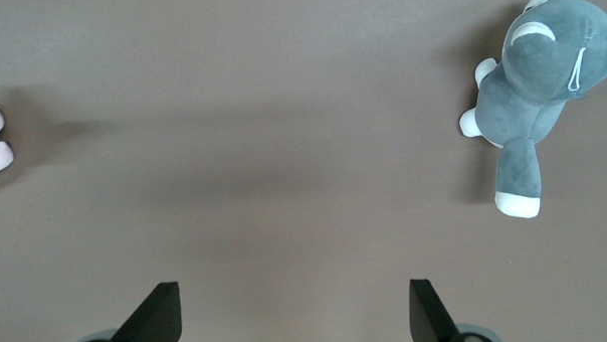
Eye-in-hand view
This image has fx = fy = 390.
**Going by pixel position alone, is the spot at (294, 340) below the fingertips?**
yes

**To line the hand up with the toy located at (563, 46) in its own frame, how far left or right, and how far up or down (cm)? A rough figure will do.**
right 26, up 13

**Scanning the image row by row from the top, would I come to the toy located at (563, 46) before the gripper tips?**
yes

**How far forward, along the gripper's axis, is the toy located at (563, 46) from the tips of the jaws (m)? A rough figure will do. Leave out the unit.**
0.24

